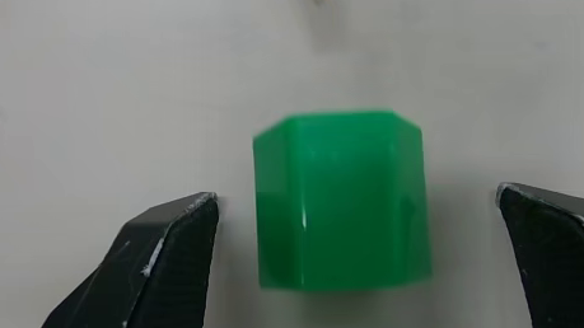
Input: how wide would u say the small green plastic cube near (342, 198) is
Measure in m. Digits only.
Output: 0.033
